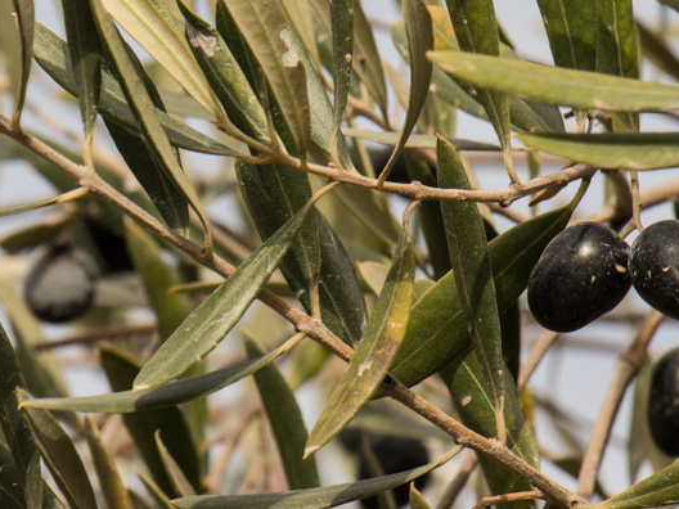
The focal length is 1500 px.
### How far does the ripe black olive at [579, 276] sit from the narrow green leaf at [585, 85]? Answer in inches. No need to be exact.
2in

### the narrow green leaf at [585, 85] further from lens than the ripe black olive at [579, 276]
No

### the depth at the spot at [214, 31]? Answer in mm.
285mm

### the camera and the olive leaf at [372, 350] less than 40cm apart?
Yes

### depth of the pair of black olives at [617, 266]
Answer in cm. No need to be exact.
30cm

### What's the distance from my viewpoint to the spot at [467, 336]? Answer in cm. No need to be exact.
30cm

